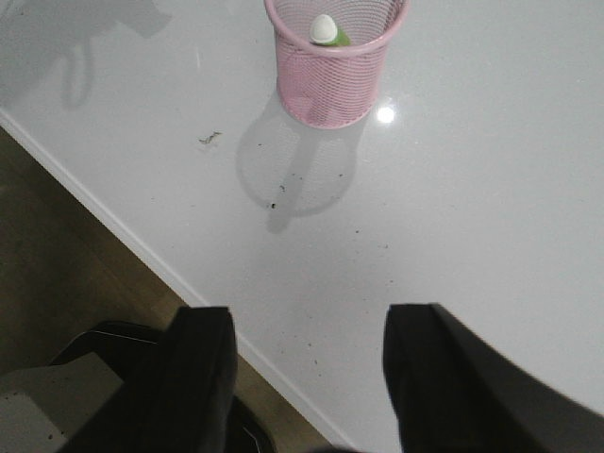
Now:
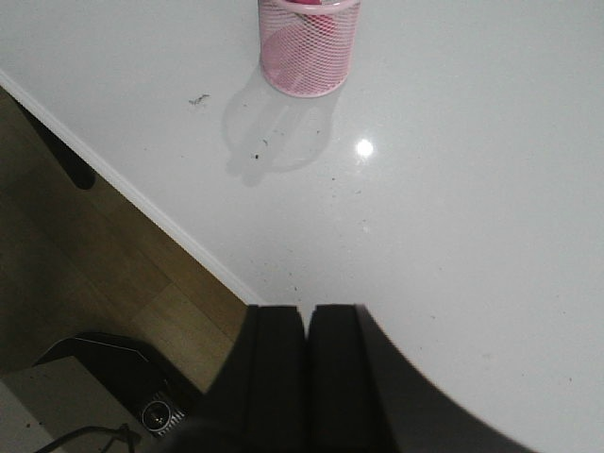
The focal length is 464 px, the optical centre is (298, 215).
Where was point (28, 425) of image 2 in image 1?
[50, 436]
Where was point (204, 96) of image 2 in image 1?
[215, 134]
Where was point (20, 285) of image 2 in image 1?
[40, 273]
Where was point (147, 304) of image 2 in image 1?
[166, 292]
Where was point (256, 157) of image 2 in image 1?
[272, 205]
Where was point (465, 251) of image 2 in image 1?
[506, 314]
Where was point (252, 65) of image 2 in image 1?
[268, 93]
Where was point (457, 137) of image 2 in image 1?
[498, 176]
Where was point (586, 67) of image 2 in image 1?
out of view
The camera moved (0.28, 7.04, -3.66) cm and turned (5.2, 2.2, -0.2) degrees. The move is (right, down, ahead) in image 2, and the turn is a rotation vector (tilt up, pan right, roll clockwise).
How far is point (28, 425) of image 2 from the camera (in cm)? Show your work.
Same point in image 1: (50, 436)
Lens distortion: small
Without the rotation = (50, 436) rotated by (-5.2, -2.2, 0.2) degrees = (12, 495)
Disparity in y = 495 − 425 = 70 px
Pixels from centre = 495 − 215 = 280 px
Depth = (focal length × move down − pixels from centre × move ahead) / disparity = (464 × 7.04 − 280 × (-3.66)) / 70 = (3266.56 − (-1024.8)) / 70 = 4291.36 / 70 = 61.3 cm
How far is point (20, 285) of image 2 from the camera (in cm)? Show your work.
Same point in image 1: (40, 273)
Lens distortion: small
Without the rotation = (40, 273) rotated by (-5.2, -2.2, 0.2) degrees = (12, 317)
Disparity in y = 317 − 285 = 32 px
Pixels from centre = 317 − 215 = 102 px
Depth = (focal length × move down − pixels from centre × move ahead) / disparity = (464 × 7.04 − 102 × (-3.66)) / 32 = (3266.56 − (-373.32)) / 32 = 3639.88 / 32 = 113.7 cm
